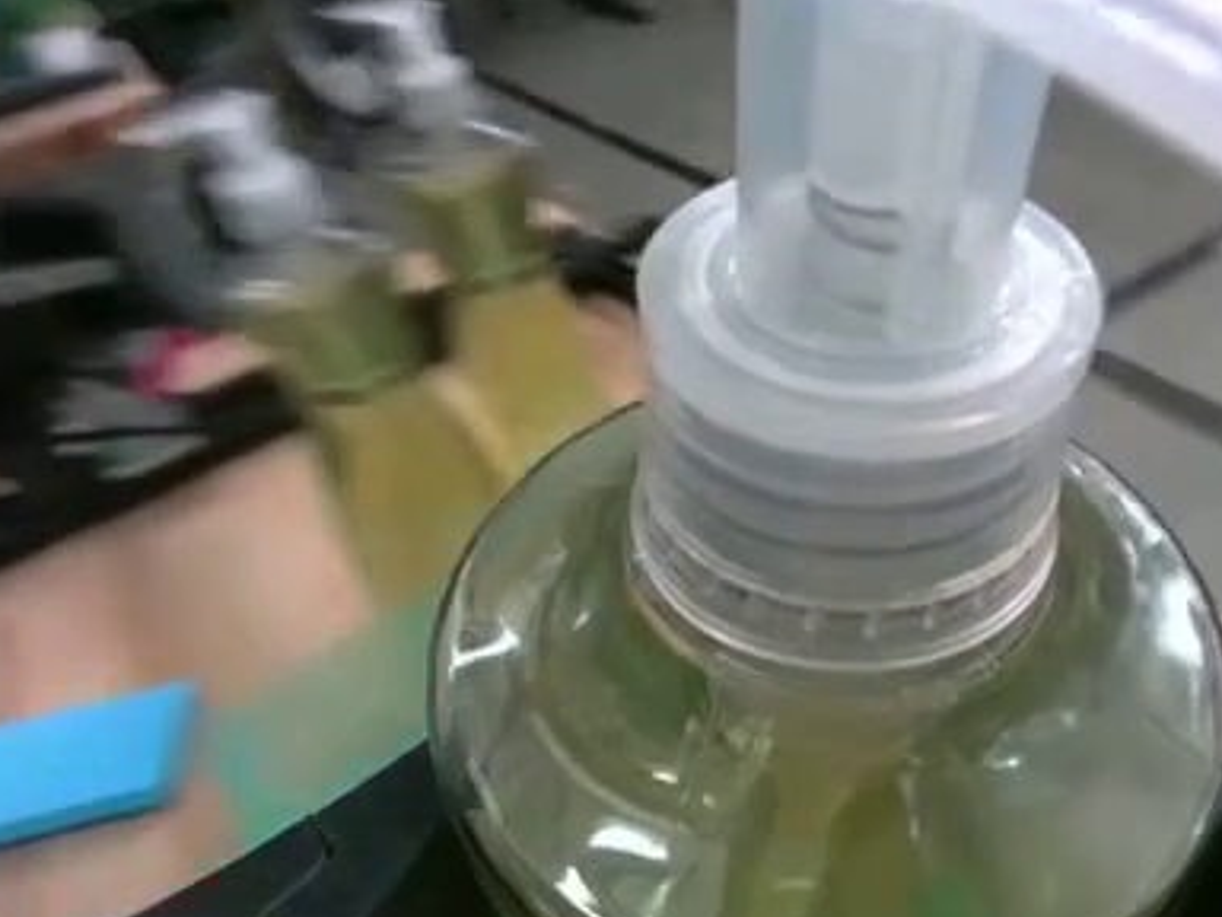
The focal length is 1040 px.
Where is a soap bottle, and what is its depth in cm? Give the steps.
Position in the image: (316, 300)
Edges: (274, 369), (405, 303)
Span in pixels = sqrt((405 - 274)^2 + (369 - 303)^2) = 147 px
Actual span ≈ 5.3 cm
Depth = focal length * actual span / span in pixels = 1040 * 5.3 / 147 = 37.5 cm
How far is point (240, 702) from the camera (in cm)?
48.6
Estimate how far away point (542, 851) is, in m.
0.071
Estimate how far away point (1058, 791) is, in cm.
7.1
